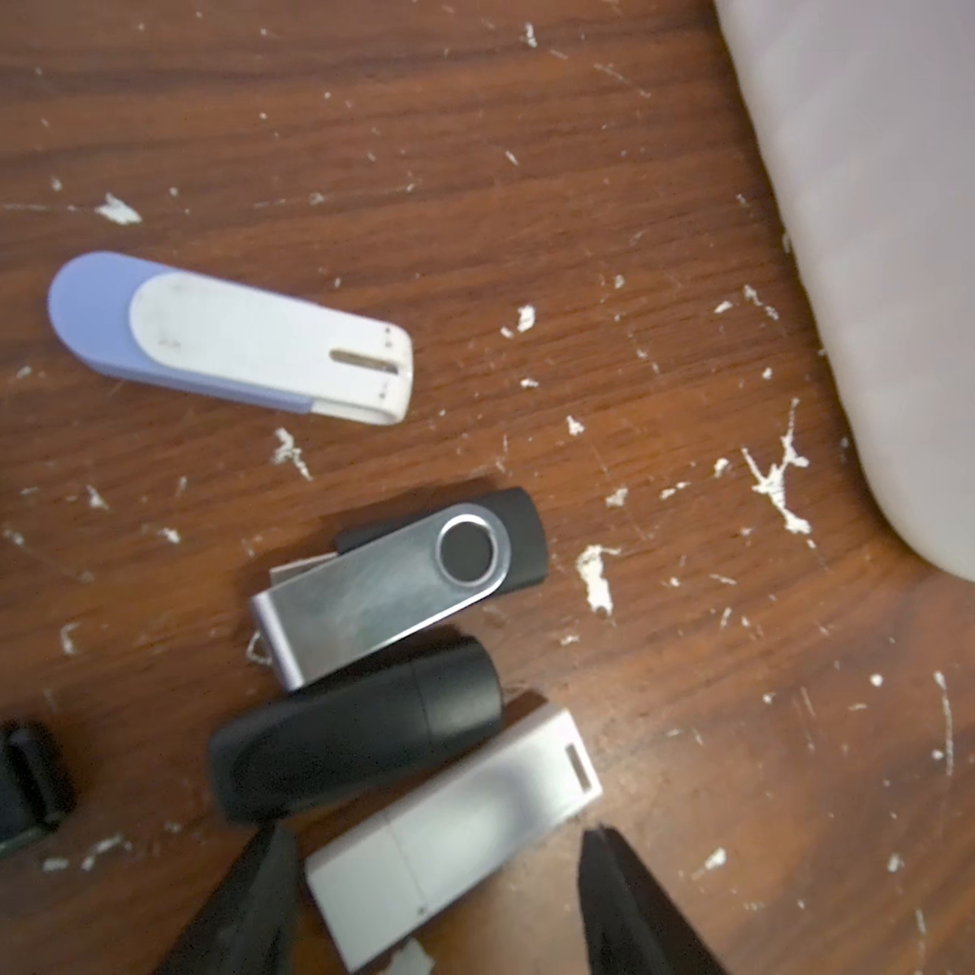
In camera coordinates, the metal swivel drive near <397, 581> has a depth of 9.6 centimeters.
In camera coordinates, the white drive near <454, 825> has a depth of 10.0 centimeters.
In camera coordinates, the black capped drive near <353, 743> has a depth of 9.3 centimeters.
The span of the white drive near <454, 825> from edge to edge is 2.0 centimeters.
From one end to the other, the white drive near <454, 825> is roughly 5.5 centimeters.
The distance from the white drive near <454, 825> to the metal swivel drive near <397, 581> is 4.3 centimeters.
